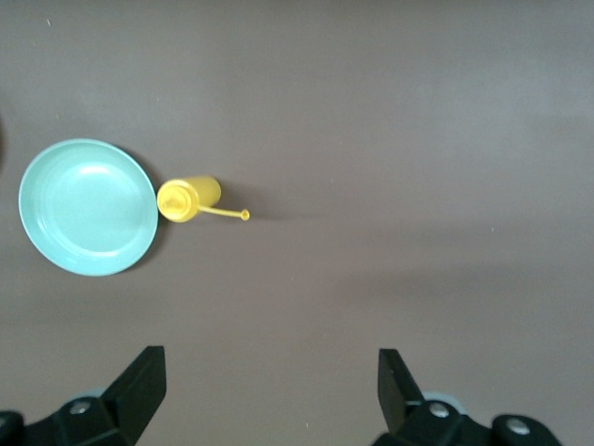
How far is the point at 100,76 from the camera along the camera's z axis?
520 millimetres

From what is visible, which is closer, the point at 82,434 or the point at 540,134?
the point at 82,434

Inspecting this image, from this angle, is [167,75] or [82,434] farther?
[167,75]

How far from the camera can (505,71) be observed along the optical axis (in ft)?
1.744

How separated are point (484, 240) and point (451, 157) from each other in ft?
0.473

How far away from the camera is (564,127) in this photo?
0.547 metres

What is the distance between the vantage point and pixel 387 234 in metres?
0.569

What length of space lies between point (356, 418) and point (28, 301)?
0.572 metres

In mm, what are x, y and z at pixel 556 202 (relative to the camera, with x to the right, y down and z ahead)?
(410, -32, 567)

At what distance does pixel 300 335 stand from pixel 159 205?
0.322m

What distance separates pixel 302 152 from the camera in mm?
543

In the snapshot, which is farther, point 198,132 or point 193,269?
point 193,269

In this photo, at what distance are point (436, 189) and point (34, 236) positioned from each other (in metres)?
0.605

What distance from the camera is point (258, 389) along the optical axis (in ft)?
2.003

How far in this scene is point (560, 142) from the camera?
55.1 cm

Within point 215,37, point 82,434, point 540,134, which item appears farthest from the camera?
point 540,134

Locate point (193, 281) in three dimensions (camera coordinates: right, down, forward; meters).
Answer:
(-0.163, 0.093, 0.575)

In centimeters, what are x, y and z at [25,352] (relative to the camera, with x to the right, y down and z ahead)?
(-44.1, 21.1, 58.9)

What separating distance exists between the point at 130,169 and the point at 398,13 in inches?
17.56

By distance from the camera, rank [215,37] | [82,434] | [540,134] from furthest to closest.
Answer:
[540,134]
[215,37]
[82,434]

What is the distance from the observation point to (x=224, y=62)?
20.48 inches

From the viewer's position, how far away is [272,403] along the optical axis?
61.6cm

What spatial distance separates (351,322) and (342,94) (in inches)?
14.01
